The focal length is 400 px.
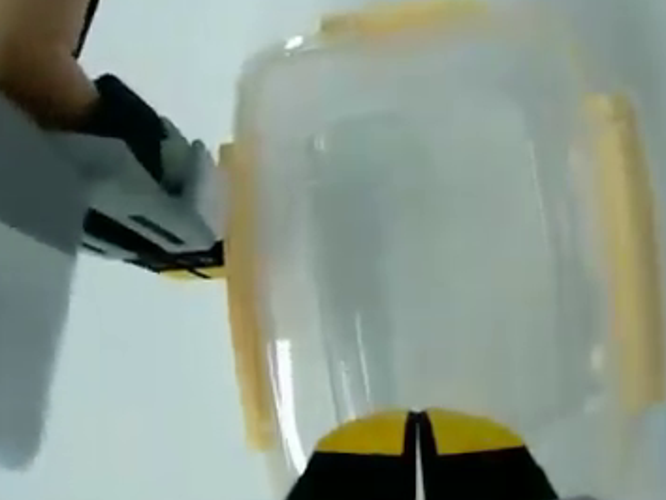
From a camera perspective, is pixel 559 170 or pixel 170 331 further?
pixel 170 331

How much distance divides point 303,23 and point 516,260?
0.20m

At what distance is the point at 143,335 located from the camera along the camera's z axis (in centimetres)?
25.6

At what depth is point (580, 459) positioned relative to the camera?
17.7 centimetres

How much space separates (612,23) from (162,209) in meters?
0.27

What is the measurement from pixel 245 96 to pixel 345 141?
0.08 m

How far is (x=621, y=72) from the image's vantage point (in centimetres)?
17.5

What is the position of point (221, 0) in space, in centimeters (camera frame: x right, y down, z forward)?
(-9.5, -18.5, 25.3)

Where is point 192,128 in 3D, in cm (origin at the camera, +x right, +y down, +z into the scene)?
(-9.8, -7.9, 25.0)

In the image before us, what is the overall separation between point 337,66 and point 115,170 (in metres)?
0.17

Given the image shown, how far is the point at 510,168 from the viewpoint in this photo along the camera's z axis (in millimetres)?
194

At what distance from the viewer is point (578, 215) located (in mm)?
183

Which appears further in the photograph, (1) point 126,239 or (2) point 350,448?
(1) point 126,239

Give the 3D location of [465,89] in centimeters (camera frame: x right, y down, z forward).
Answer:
(7.3, -9.1, 20.2)

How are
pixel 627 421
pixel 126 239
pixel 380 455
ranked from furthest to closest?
pixel 627 421 > pixel 126 239 > pixel 380 455

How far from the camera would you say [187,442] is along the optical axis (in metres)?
0.25

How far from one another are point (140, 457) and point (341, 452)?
0.27m

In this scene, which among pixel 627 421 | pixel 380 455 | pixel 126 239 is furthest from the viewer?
pixel 627 421

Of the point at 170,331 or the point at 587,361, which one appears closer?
the point at 587,361

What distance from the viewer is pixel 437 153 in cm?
20.5

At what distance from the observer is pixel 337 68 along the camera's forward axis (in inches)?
8.79

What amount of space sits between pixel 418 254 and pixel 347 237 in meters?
0.04

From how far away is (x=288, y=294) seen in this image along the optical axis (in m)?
0.23
